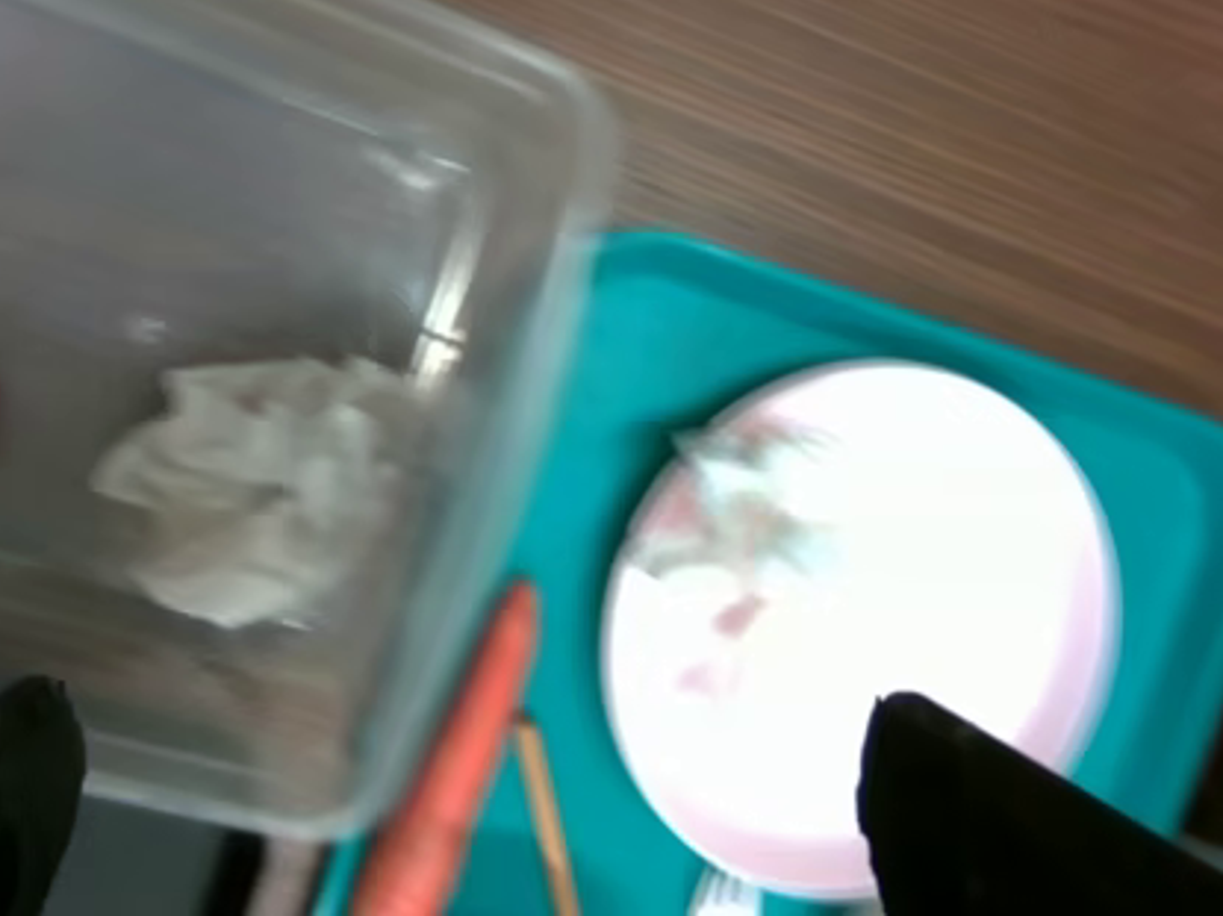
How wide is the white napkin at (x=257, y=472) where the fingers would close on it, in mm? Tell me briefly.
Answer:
For the white napkin at (x=257, y=472), the width is 87mm.
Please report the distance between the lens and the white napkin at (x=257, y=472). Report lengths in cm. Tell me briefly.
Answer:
The white napkin at (x=257, y=472) is at a depth of 26.8cm.
